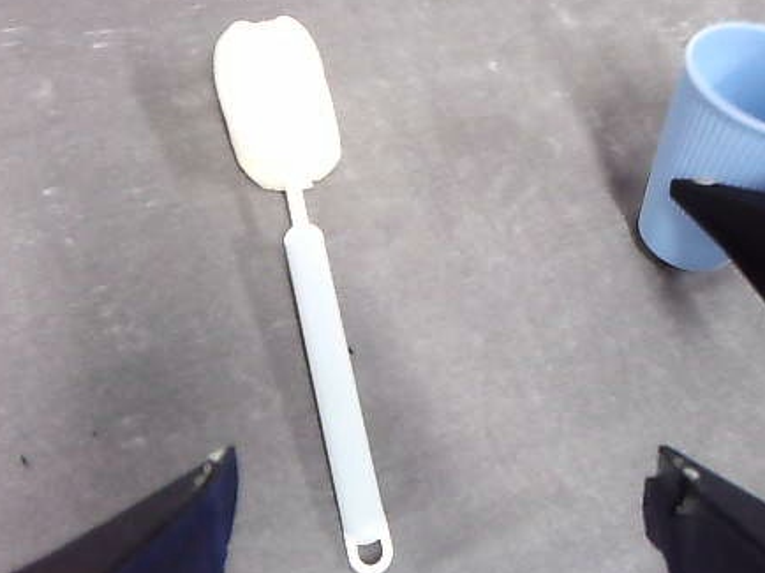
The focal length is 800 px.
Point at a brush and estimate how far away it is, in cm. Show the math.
Position in the image: (318, 297)
Edges: (255, 22), (391, 563)
Span in pixels = √((391 - 255)² + (563 - 22)²) = 558 px
True span ≈ 27.1 cm
Distance = focal length · true span / span in pixels = 800 · 27.1 / 558 = 38.9 cm
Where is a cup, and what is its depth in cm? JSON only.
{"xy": [741, 138], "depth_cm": 36.1}
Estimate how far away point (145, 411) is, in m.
0.358
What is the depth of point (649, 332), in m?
0.438
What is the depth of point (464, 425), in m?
0.388
